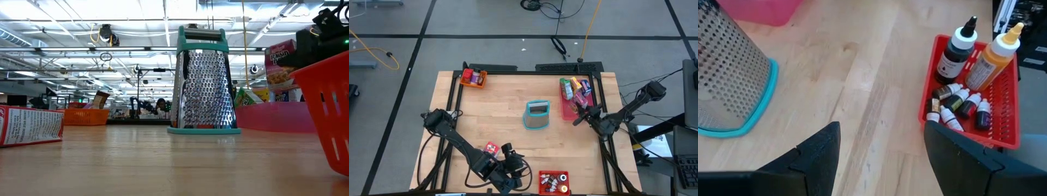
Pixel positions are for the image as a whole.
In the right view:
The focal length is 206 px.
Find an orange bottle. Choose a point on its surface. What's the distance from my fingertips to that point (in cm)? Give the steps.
Where the fingertips would meet: at (881, 128), depth ≈ 11.0 cm
Orange bottle: at (993, 58), depth ≈ 25.9 cm
Forward = object depth - fingertip depth = 25.9 - 11.0 = 14.9 cm
Right of the fingertips ≈ 15.7 cm
Down from the fingertips ≈ -6.2 cm
Total distance = sqrt(forward^2 + right^2 + down^2) = sqrt(14.9^2 + 15.7^2 + (-6.2)^2) = 22.5 cm
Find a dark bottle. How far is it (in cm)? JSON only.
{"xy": [954, 53], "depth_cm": 26.8}
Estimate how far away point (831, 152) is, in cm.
8.6
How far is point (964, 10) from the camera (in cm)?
41.9
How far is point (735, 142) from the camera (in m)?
0.300
